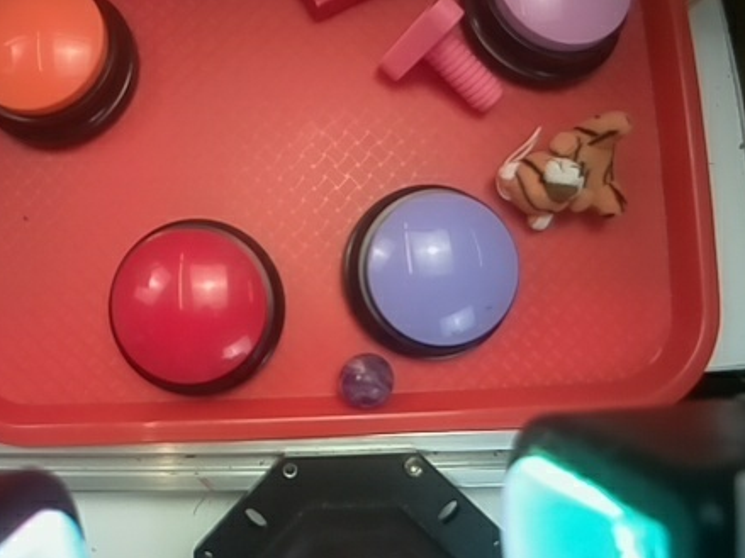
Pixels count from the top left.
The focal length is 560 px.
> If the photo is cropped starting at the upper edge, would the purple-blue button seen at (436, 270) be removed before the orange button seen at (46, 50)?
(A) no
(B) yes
A
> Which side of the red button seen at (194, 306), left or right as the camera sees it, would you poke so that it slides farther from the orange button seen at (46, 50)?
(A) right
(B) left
B
